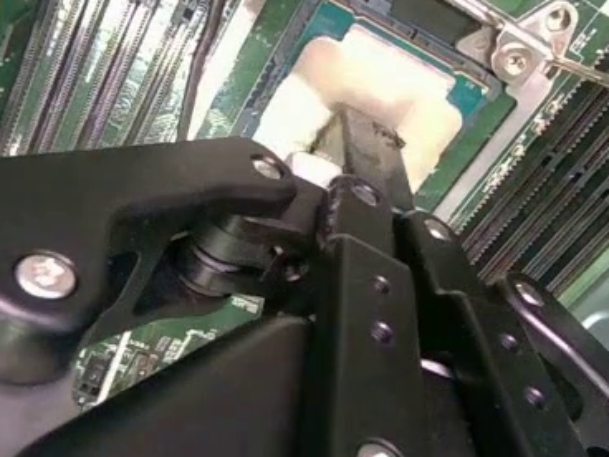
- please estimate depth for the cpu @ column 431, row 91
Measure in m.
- Approx. 0.152 metres.
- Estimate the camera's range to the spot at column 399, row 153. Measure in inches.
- Approx. 5.9 inches.
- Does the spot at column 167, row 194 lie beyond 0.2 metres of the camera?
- No.
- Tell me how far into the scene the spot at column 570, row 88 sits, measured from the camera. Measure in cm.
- Approx. 15.9 centimetres.
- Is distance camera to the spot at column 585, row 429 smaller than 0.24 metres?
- Yes.
